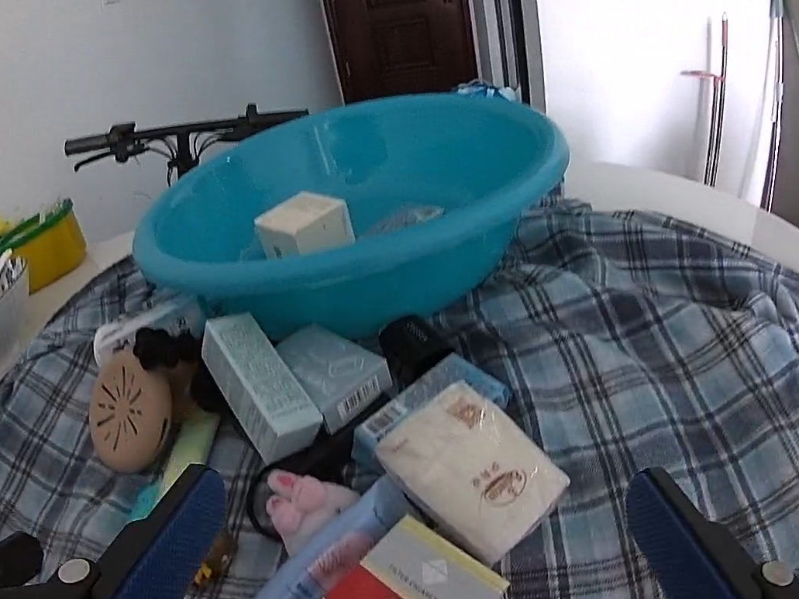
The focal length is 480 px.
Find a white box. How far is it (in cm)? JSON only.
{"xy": [306, 225], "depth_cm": 34.8}
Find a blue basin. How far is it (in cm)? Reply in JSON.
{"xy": [473, 158], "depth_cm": 42.4}
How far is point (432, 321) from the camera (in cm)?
31.3
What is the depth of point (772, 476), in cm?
18.2
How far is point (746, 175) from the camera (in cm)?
151.8
